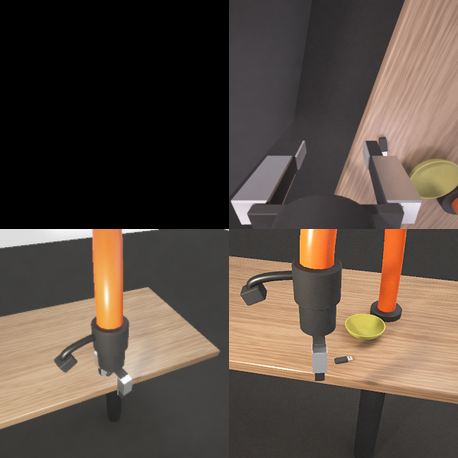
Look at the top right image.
**Question:** Which is farther out, the bowl at (434,177) or the plug at (383,145)? Reply in plain English.
**Answer:** The bowl.

**Question:** the depth at the spot at pixel (406,143) in centimeters? Reply in plain English.
**Answer:** Roughly 25.6cm from the viewpoint.

**Question:** distance camera the spot at pixel (415,123)
(Unit: centimeters) Reply in plain English.
**Answer:** I'd say 24.0cm.

**Question:** Let me know the depth of the spot at pixel (407,91). (Unit: centimeters) Reply in plain English.
**Answer:** That's 21.7cm.

**Question:** Which of the two, the spot at pixel (400,84) or the spot at pixel (304,162), is further from the camera? Reply in plain English.
**Answer:** The spot at pixel (304,162), I'd say.

**Question:** quick q: the spot at pixel (456,15) under 30cm from the cam? Reply YES or NO.
**Answer:** YES

**Question:** what is distance between the plug at (383,145) and the bowl at (434,177)
(Unit: centimeters) Reply in plain English.
**Answer:** I'd say 15.6cm.

